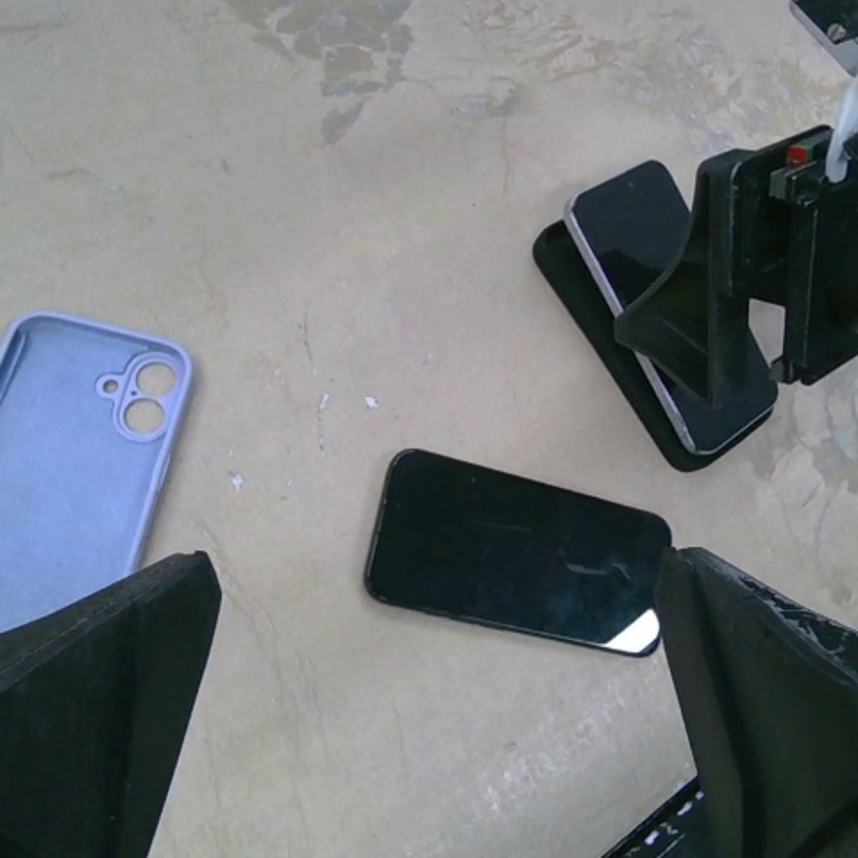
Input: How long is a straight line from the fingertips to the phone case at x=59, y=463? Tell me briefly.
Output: Estimated at 23.1cm.
